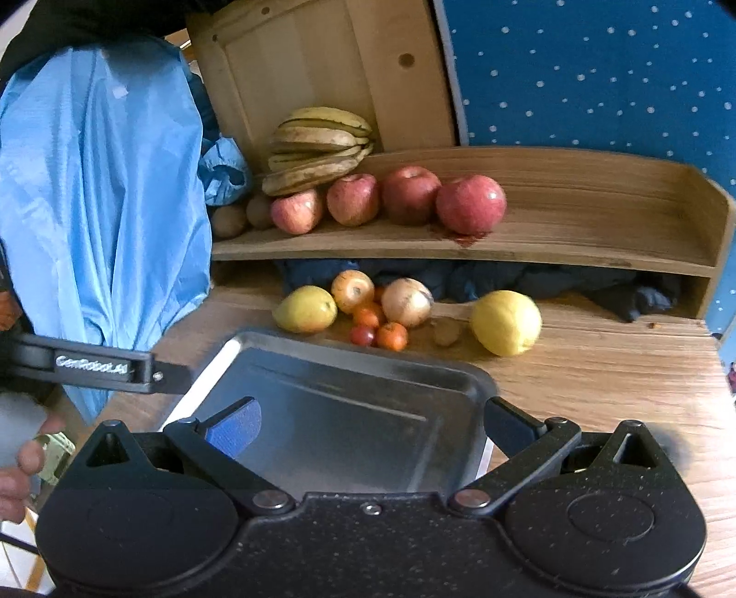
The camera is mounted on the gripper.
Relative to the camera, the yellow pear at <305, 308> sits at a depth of 0.343 m.
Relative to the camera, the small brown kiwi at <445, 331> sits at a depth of 0.306 m.
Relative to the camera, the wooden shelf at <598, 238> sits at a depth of 0.276 m.
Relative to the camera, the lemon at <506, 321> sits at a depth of 0.260 m.
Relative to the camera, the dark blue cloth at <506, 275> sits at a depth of 0.326 m.
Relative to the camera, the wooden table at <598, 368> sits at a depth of 0.249 m.
